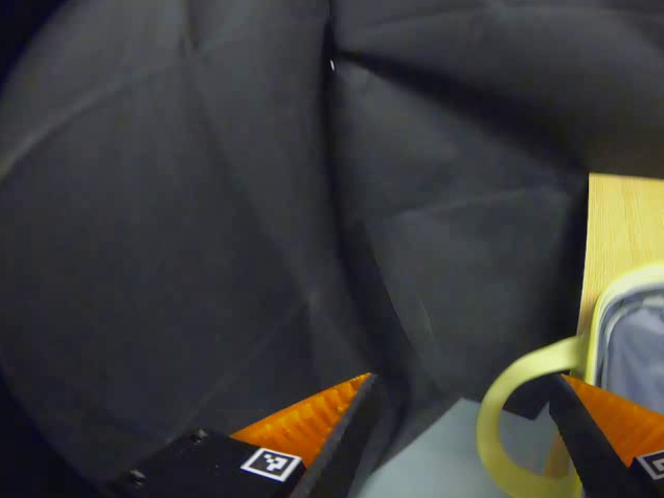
**Question:** How far does the camera sit from the surface at x=478, y=395? Tell me briefly.
**Answer:** About 27.2 inches from the camera.

**Question:** Find the distance between the surface at x=587, y=443 and the camera. Tell me briefly.
**Answer:** Roughly 2.7 inches from the viewpoint.

**Question:** Straight-line distance, the surface at x=549, y=280 to the surface at x=344, y=160? Tell me briefly.
**Answer:** That's roughly 16.0 inches.

